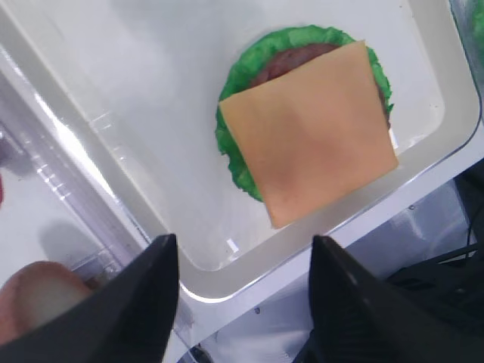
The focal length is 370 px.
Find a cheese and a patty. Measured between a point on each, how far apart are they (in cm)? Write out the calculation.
Cheese: at (310, 131), depth ≈ 20.9 cm
Patty: at (288, 60), depth ≈ 20.5 cm
Gap across the image ≈ 4.1 cm
Depth gap = 20.9 − 20.5 = 0.4 cm
Distance = √(gap across the image² + depth gap²) = √(4.1² + 0.4²) = 4.1 cm
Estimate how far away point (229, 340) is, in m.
0.55
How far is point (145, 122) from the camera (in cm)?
23.7
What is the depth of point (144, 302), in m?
0.09
